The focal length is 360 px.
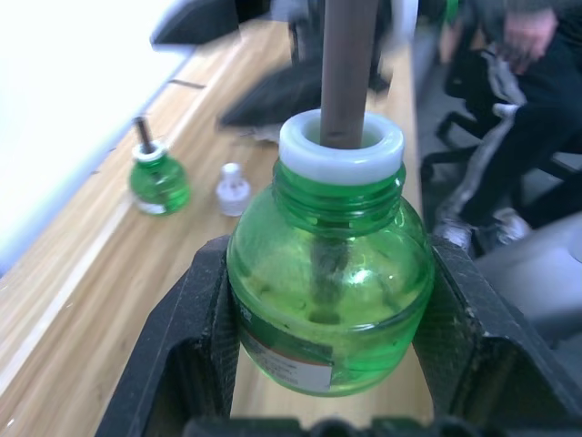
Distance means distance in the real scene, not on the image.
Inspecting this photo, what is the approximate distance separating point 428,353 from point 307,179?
0.05 meters

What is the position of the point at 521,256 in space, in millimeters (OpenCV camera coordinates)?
(218, 39, 325)

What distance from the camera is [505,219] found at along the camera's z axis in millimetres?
950

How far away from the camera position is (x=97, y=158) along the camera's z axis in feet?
1.10

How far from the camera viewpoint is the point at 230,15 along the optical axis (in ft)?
0.61

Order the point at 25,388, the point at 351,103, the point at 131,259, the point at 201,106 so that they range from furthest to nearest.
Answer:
the point at 201,106
the point at 131,259
the point at 25,388
the point at 351,103

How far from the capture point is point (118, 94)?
13.86 inches

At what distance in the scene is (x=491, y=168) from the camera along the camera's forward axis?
88.4cm

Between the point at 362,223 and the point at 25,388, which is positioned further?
the point at 25,388

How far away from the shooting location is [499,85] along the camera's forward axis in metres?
0.87

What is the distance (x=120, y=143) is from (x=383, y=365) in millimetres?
347

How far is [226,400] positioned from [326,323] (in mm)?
25

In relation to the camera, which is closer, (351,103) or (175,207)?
(351,103)

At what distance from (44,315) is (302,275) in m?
0.23

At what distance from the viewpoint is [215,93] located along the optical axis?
41.6cm

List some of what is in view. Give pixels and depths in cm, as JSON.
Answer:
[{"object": "translucent green bottle", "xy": [327, 290], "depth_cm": 6.3}, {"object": "small white cap", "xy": [233, 187], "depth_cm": 27.4}]

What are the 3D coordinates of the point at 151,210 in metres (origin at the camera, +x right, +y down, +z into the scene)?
(-0.106, -0.003, 0.282)

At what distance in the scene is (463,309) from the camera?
62mm
